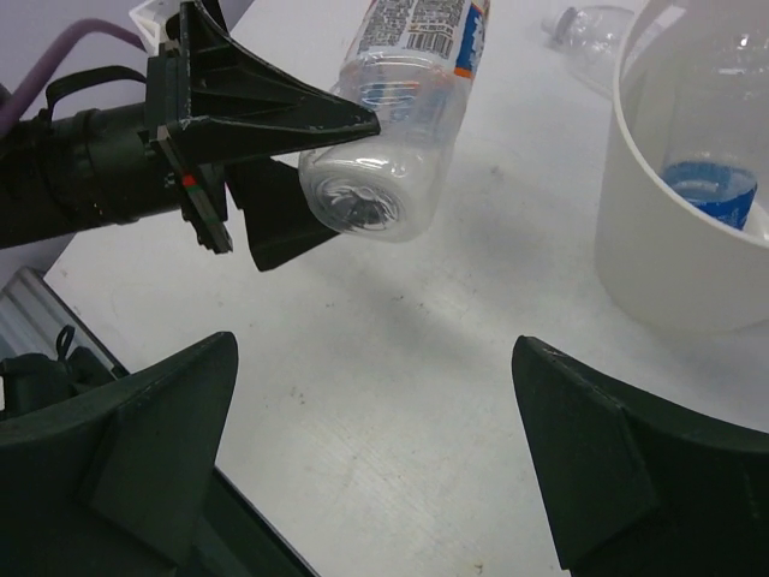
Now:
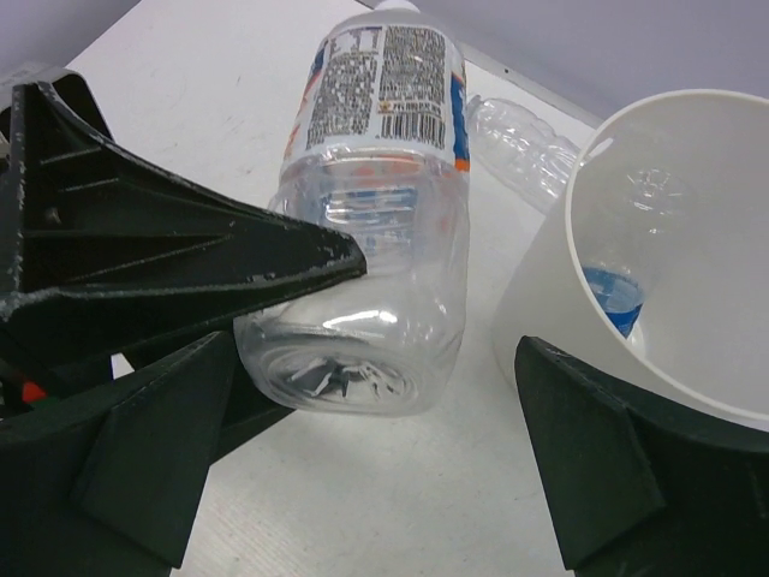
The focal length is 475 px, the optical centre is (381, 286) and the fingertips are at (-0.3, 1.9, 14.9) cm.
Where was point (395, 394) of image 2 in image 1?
[393, 220]
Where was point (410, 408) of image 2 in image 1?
[404, 232]
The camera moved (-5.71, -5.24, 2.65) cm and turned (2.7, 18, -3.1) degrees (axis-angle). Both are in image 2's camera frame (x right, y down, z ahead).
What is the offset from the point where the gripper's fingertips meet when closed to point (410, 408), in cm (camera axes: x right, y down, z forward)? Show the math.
Same point in image 1: (404, 232)
Lens distortion: small
Corrected for the turn = (404, 232) rotated by (-2.7, -18, 3.1) degrees = (254, 250)
Shift in y = 250 - 408 = -158 px
Pixels from centre = 250 - 286 = -36 px
Depth = (focal length · move down - pixels from centre · move ahead) / shift = (475 · (-5.24) - (-36) · 2.65) / (-158) = (-2489 - (-95.4)) / (-158) = -2393.6 / (-158) = 15.1 cm
Right of the camera = (x - centre x) · depth / focal length = (410 - 381) · 15.1 / 475 = 0.9 cm
Down from the camera = (y - centre y) · depth / focal length = (408 - 286) · 15.1 / 475 = 3.9 cm
Offset = (right, down, depth) - fingertips = (0.9, 3.9, 15.1) - (-0.3, 1.9, 14.9) = (1.2, 2.0, 0.2) cm
Is that point where the fingertips would close? maybe
